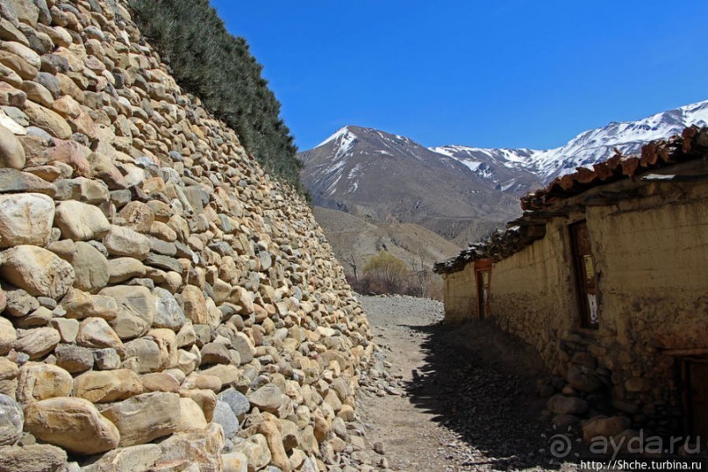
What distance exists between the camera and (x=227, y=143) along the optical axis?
6348 mm

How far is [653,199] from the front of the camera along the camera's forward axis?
15.9 ft

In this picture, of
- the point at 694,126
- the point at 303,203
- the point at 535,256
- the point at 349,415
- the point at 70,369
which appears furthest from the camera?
the point at 303,203

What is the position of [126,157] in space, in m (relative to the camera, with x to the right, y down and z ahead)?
(-1.70, -0.59, 3.40)

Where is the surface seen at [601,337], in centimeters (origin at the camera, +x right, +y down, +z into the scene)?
(295, 121, 541)

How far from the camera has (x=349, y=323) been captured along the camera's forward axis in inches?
291

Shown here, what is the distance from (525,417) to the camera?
18.3 ft

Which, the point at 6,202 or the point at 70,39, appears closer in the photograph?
the point at 6,202

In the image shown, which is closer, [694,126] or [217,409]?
[217,409]

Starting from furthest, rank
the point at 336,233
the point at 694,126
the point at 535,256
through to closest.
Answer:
the point at 336,233, the point at 535,256, the point at 694,126

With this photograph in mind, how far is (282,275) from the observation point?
17.6ft

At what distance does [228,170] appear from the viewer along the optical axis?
19.0 ft

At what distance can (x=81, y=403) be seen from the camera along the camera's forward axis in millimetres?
1894

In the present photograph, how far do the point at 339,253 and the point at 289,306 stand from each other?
3329 cm

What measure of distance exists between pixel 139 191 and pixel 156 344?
1188mm

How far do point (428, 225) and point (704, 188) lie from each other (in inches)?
2301

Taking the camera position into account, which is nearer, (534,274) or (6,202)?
(6,202)

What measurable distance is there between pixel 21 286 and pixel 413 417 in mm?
4936

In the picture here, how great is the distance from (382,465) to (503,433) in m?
1.68

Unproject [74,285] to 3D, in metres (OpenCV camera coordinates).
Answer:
(-1.43, 0.25, 2.31)

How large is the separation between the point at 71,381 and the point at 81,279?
0.56m

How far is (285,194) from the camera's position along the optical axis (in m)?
8.20

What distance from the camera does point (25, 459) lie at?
1.66 meters
